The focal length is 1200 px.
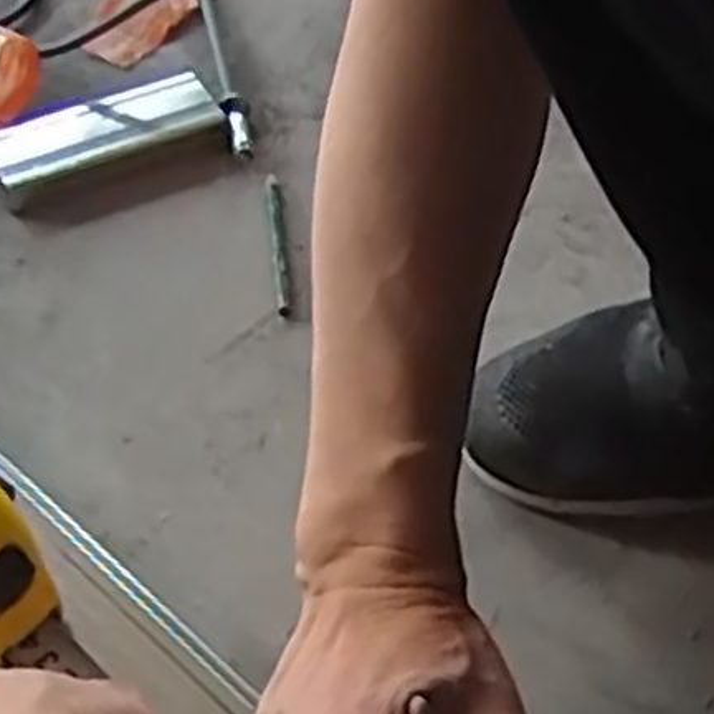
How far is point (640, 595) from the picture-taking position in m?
0.495

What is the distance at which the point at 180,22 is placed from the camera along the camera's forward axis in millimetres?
735

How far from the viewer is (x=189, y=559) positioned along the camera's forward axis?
1.650 ft

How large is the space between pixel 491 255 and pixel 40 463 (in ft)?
0.730

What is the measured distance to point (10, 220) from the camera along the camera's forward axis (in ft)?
2.030

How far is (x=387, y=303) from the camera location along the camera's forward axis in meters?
0.413

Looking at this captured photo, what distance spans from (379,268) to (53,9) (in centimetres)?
42.5

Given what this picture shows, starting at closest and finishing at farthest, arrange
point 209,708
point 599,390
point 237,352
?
point 209,708
point 599,390
point 237,352

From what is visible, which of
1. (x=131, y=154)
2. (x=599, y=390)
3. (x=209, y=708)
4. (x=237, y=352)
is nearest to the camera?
(x=209, y=708)

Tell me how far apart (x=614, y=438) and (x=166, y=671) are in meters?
0.200

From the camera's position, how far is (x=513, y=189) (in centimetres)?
44.1

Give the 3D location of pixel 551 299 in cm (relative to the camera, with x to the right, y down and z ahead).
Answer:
(9.9, -2.9, 61.0)

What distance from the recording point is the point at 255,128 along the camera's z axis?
67.4 cm

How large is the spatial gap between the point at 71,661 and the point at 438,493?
15.3 cm

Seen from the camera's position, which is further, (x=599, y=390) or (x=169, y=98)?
(x=169, y=98)

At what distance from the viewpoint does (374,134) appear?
1.371 feet

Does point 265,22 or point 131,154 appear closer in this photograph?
point 131,154

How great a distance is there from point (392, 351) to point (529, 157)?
95 millimetres

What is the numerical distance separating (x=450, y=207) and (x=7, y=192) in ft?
0.997

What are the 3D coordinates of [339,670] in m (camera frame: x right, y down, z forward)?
(-0.005, 0.096, 0.373)

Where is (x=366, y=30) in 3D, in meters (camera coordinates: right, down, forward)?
(0.003, -0.118, 0.430)

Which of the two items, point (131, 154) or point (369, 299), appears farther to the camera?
point (131, 154)

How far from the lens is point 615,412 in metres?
0.500
